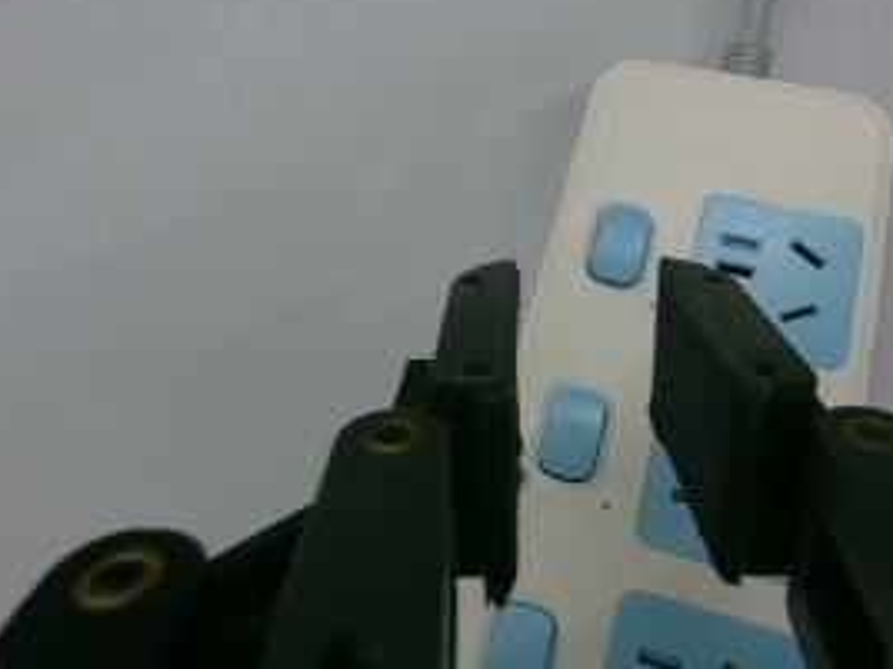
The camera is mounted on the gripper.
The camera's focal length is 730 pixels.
Taking horizontal pixel position as a number rising toward the right, does the strip near (731, 204) score higher than the blue switch near (571, 431)?
=> yes
If the strip near (731, 204) is dragged toward the blue switch near (571, 431), which side of the strip near (731, 204) trails, left or right?
=> right
